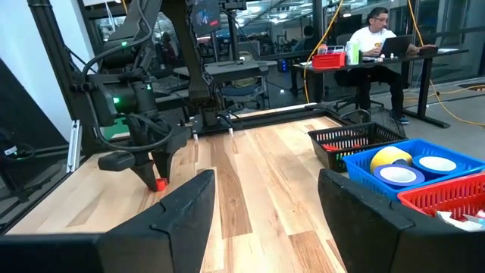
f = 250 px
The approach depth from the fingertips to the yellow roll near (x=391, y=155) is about ten inches.
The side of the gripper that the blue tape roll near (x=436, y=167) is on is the right.
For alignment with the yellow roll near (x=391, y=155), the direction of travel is right.
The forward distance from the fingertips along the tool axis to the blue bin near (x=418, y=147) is eleven inches.
